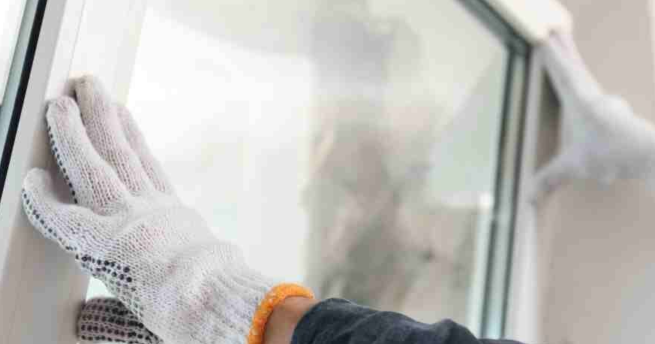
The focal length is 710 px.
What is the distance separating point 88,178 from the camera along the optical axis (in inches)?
19.1

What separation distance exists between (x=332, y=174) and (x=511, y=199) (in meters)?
0.43

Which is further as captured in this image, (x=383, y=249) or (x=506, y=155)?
(x=506, y=155)

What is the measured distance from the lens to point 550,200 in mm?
1113

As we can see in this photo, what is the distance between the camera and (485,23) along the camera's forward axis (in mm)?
1089

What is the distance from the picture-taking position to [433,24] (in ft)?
3.26

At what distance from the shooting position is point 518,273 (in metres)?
1.08

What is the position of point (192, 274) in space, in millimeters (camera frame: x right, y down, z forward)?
(-87, 66, 468)

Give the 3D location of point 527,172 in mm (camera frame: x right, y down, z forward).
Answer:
(319, 1, 1124)

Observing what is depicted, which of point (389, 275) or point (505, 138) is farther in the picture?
point (505, 138)

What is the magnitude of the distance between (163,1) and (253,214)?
0.22 meters

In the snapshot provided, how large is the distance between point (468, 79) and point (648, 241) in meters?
0.35

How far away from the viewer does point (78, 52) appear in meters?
0.53

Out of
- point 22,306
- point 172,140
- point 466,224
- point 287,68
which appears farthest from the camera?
point 466,224

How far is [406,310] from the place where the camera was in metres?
0.91

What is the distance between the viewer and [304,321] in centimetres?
46

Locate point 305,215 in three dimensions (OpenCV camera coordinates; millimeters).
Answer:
(-23, 47, 771)

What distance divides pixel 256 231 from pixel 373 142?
0.23 meters

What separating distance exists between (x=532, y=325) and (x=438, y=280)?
20 centimetres

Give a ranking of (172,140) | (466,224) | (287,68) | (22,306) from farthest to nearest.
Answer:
(466,224) > (287,68) > (172,140) > (22,306)

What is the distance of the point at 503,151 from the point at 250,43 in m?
0.56

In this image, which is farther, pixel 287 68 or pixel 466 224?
pixel 466 224

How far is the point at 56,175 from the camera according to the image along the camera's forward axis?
0.51 metres
